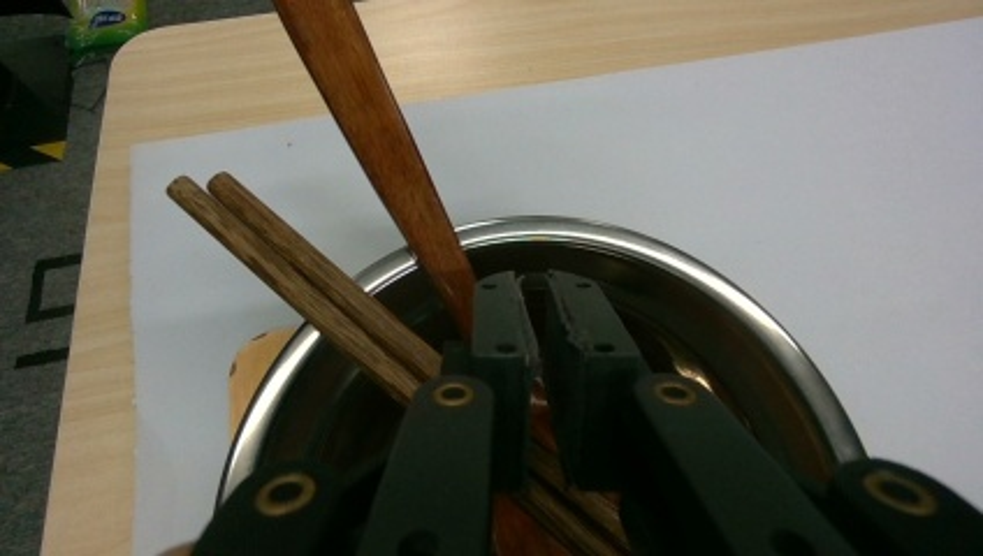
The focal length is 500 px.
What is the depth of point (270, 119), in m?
0.233
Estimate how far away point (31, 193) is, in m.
0.957
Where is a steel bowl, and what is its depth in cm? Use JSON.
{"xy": [692, 341], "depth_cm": 12.8}
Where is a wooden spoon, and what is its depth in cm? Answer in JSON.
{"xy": [323, 22], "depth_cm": 9.7}
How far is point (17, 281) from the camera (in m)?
0.881
